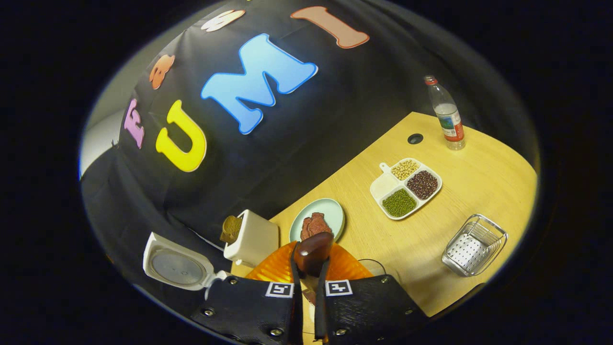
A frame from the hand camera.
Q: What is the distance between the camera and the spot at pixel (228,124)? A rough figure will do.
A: 44 centimetres.
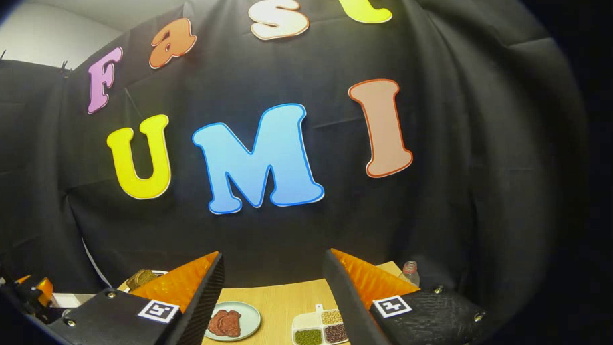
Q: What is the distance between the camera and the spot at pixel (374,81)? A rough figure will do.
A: 55 centimetres.
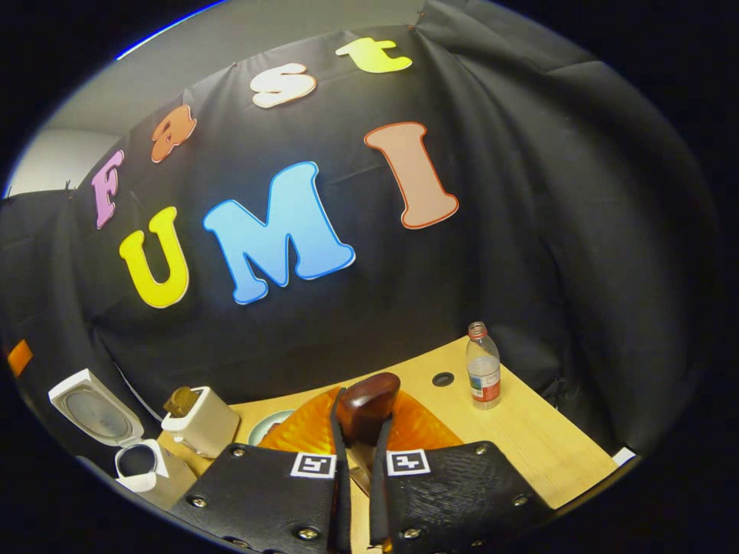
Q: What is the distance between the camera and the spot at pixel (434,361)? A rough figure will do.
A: 61 centimetres.
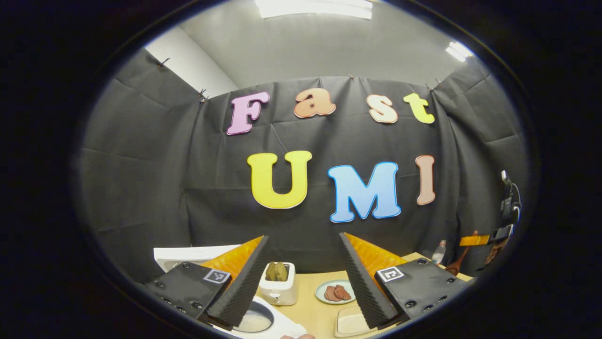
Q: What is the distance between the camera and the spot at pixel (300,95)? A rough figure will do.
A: 88 centimetres.
